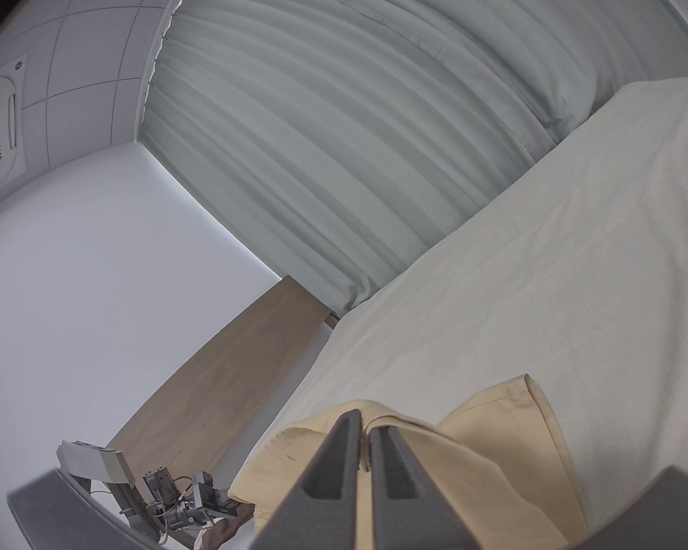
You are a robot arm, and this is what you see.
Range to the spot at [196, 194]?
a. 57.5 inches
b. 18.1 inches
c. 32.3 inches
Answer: a. 57.5 inches
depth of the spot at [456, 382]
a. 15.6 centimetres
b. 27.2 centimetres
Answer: b. 27.2 centimetres
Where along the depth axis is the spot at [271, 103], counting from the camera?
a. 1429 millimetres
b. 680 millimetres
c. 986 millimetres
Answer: c. 986 millimetres
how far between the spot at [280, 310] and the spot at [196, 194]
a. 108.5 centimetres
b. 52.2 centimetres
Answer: a. 108.5 centimetres
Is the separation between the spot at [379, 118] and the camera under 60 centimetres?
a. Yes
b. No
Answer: b. No
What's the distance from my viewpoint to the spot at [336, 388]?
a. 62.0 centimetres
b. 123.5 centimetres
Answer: a. 62.0 centimetres
